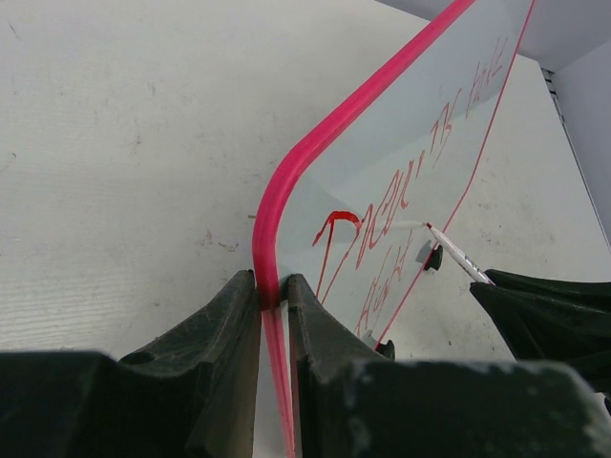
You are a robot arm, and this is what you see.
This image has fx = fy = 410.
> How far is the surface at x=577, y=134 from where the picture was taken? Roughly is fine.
Close to 89 cm.
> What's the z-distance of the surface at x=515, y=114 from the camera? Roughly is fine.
Around 75 cm.
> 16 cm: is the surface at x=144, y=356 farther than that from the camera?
no
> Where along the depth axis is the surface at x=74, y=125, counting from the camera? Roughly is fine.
I'd estimate 34 cm.
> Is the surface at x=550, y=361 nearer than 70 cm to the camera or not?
yes
